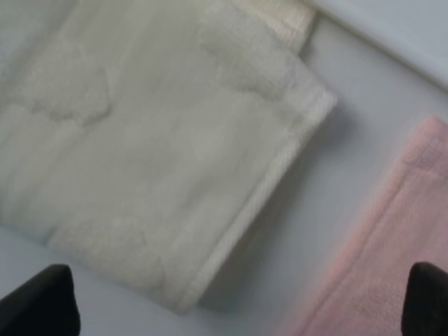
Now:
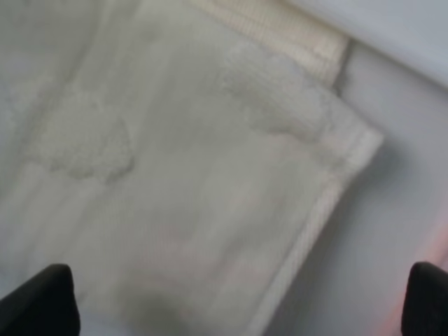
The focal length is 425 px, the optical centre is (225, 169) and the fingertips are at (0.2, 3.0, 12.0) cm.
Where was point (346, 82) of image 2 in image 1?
[311, 53]
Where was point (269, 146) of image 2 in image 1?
[237, 102]
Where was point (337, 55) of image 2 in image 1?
[303, 27]
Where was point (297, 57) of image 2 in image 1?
[268, 23]
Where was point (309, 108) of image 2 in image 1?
[275, 67]
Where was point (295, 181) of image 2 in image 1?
[258, 135]
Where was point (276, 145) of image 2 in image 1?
[244, 101]
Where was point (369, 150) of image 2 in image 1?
[325, 109]
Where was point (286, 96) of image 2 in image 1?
[256, 54]
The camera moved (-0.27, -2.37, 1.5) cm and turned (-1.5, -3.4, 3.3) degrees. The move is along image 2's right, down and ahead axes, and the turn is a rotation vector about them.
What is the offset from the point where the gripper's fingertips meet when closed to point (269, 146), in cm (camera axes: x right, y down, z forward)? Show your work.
In image 1: (237, 102)
Lens distortion: small
Without the rotation = (237, 102) rotated by (1.5, 3.4, -3.3) degrees = (258, 89)
Shift in y = 89 - 146 = -57 px
Pixels from centre = 89 - 169 = -80 px
Depth = (focal length * move down - pixels from centre * move ahead) / shift = (425 * (-2.37) - (-80) * 1.5) / (-57) = (-1007.25 - (-120)) / (-57) = -887.25 / (-57) = 15.6 cm
Right of the camera = (x - centre x) * depth / focal length = (269 - 225) * 15.6 / 425 = 1.6 cm
Down from the camera = (y - centre y) * depth / focal length = (146 - 169) * 15.6 / 425 = -0.8 cm
From the fingertips = (right, down, depth) - fingertips = (1.6, -0.8, 15.6) - (0.2, 3.0, 12.0) = (1.4, -3.8, 3.6) cm
Between the fingers? no
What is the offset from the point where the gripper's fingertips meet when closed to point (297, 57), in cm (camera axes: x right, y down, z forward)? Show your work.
In image 1: (268, 23)
Lens distortion: small
Without the rotation = (268, 23) rotated by (1.5, 3.4, -3.3) degrees = (285, 6)
Shift in y = 6 - 57 = -51 px
Pixels from centre = 6 - 169 = -163 px
Depth = (focal length * move down - pixels from centre * move ahead) / shift = (425 * (-2.37) - (-163) * 1.5) / (-51) = (-1007.25 - (-244.5)) / (-51) = -762.75 / (-51) = 15.0 cm
Right of the camera = (x - centre x) * depth / focal length = (297 - 225) * 15.0 / 425 = 2.5 cm
Down from the camera = (y - centre y) * depth / focal length = (57 - 169) * 15.0 / 425 = -4.0 cm
From the fingertips = (right, down, depth) - fingertips = (2.5, -4.0, 15.0) - (0.2, 3.0, 12.0) = (2.3, -7.0, 3.0) cm
Between the fingers? no
